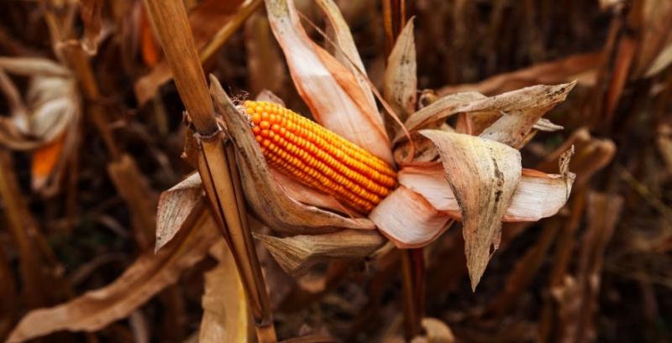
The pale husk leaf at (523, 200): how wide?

55 mm

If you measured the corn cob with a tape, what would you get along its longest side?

171 mm

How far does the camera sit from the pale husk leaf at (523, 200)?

1019 mm

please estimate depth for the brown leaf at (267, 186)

978 mm

